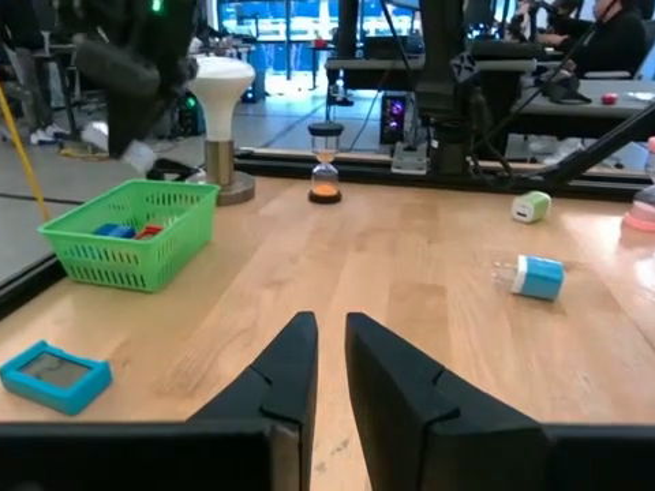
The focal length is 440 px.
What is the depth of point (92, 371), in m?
0.270
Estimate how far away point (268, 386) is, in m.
0.068
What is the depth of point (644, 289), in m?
0.376
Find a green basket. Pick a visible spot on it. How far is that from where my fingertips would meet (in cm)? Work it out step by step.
Where the fingertips would meet: at (328, 327), depth ≈ 11.0 cm
Green basket: at (122, 263), depth ≈ 36.9 cm
Ahead = object depth − fingertip depth = 36.9 − 11.0 = 25.9 cm
Right of the fingertips ≈ -14.9 cm
Down from the fingertips ≈ -0.7 cm
Straight-line distance = √(ahead² + right² + down²) = √(25.9² + (-14.9)² + (-0.7)²) = 29.9 cm
